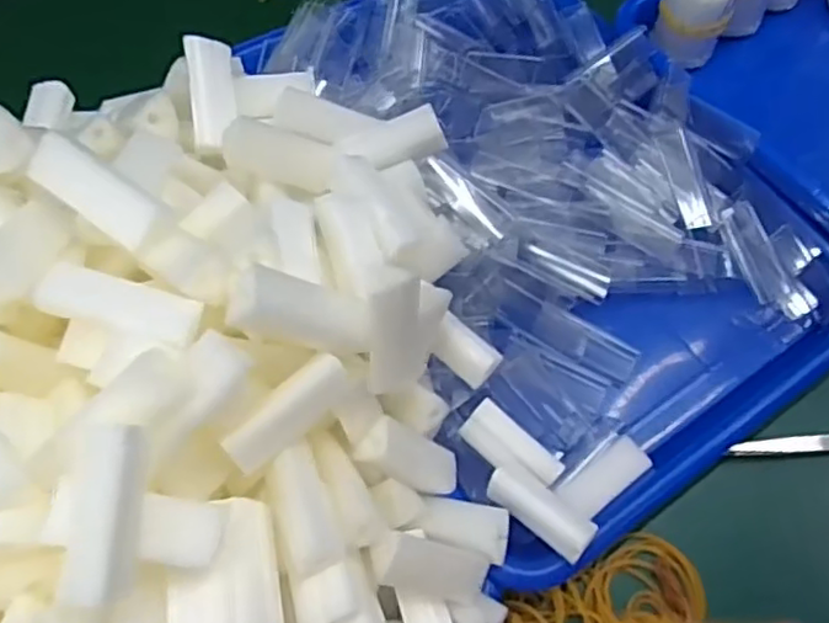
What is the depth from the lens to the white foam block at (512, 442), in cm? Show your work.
Opposite edges: (471, 412), (551, 485)
Real size across the line of sight ≈ 4.7 cm
Apparent size = √((551 - 471)² + (485 - 412)²) = 108 px
Focal length ≈ 750 px
Depth = focal length × real size / apparent size = 750 × 4.7 / 108 = 32.6 cm
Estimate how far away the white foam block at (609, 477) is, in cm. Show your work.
Opposite edges: (570, 506), (638, 445)
Real size across the line of sight ≈ 4.1 cm
Apparent size = √((638 - 570)² + (506 - 445)²) = 91 px
Depth = focal length × real size / apparent size = 750 × 4.1 / 91 = 33.8 cm
